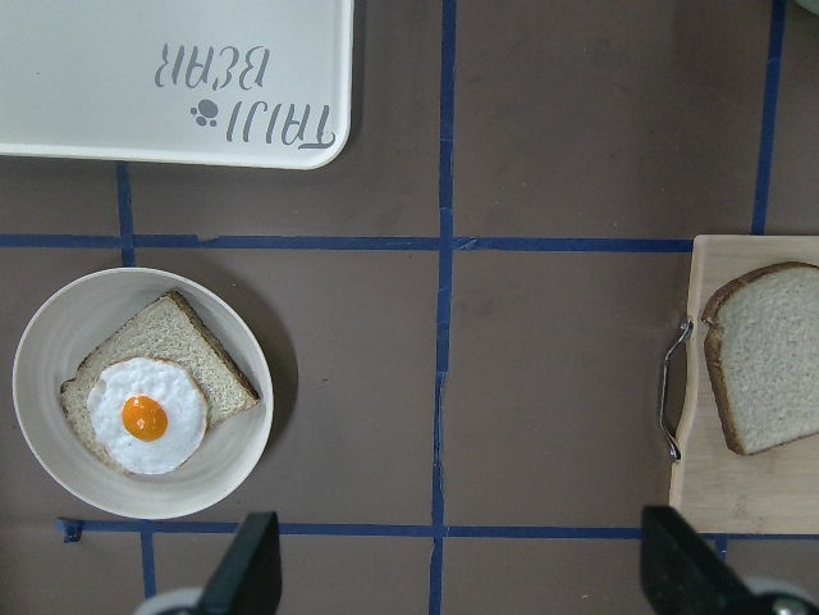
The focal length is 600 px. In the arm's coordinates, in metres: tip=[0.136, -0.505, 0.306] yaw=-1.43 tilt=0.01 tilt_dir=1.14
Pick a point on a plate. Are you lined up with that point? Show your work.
Plate: pixel (53, 333)
Going straight down, the gripper lands at: (431, 339)
Gap right in the picture ≈ -0.288 m
Gap up in the picture ≈ 0.014 m
Picture right, in the arm's axes = (cos(yaw), sin(yaw)) = (cos(-1.43), sin(-1.43)) = (0.140, -0.990)
Picture up, in the arm's axes = (-sin(yaw), cos(yaw)) = (0.990, 0.140)
Move = gap right × picture right + gap up × picture up = -0.288 × (0.140, -0.990) + 0.014 × (0.990, 0.140) = (-0.026, 0.287) m
New position = tip + move = (0.136, -0.505) + (-0.026, 0.287) = (0.110, -0.218) m
Length of the move = √((-0.026)² + 0.287²) = 0.288 m
Lined up (within 0.02 m)? 0.288 ≥ 0.02, so no
